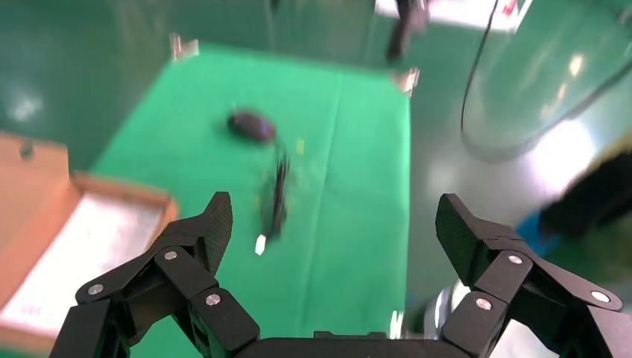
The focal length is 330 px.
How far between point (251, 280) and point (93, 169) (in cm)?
36.8

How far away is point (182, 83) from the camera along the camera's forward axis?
73.4cm

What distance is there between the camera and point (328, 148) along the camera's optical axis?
0.647 metres

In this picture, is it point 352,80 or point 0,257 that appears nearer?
point 0,257

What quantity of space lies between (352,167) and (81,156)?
0.513 metres

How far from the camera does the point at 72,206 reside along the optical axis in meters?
0.530

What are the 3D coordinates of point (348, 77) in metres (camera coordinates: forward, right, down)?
(0.777, 0.076, -0.252)

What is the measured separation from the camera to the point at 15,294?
455 mm

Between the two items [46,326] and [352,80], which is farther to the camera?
[352,80]

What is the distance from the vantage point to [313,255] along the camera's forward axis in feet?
1.701

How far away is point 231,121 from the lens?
2.124 ft

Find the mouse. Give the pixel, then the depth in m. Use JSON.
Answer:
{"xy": [252, 125], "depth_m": 0.633}

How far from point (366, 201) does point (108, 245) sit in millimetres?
425

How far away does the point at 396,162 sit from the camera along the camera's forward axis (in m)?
0.637

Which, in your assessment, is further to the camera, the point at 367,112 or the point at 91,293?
the point at 367,112

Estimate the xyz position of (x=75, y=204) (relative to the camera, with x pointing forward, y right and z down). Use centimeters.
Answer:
(53.5, -40.2, 3.6)

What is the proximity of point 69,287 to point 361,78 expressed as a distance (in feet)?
2.262

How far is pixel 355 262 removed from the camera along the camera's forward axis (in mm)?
515
